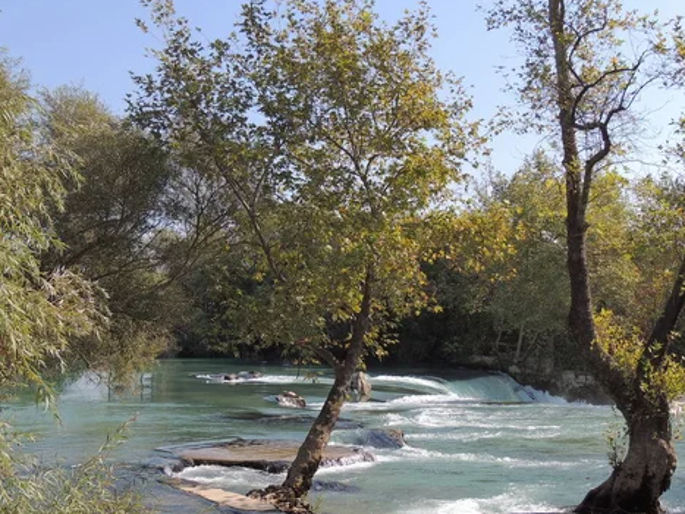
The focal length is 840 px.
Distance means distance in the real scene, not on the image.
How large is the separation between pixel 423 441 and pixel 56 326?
53.5 feet

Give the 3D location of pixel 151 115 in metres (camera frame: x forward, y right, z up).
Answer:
(13.21, -2.98, 2.21)

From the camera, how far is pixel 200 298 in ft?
56.4

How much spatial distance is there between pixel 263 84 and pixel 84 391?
24395mm

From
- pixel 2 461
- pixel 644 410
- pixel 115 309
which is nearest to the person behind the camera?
pixel 2 461

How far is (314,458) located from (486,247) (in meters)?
4.10

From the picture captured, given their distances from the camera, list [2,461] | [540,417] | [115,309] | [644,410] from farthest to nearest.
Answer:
1. [540,417]
2. [115,309]
3. [644,410]
4. [2,461]

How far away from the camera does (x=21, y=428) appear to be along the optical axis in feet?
71.7

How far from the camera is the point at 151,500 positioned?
11637mm

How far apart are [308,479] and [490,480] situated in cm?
511

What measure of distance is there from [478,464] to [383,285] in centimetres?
720

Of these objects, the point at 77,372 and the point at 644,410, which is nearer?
the point at 644,410

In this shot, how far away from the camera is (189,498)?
40.3ft

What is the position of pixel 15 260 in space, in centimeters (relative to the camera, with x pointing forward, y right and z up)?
(573, -221, -2)

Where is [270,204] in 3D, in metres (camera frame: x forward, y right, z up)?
(12.81, -1.09, 0.79)

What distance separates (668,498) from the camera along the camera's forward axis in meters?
14.4

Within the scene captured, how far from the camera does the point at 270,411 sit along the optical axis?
28.4 metres

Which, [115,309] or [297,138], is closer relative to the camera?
[297,138]

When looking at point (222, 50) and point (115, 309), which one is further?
point (115, 309)

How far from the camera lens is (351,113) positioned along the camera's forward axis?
12152 millimetres

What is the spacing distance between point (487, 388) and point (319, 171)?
27888 millimetres

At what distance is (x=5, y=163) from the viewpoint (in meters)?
6.80

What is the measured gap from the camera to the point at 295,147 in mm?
12448
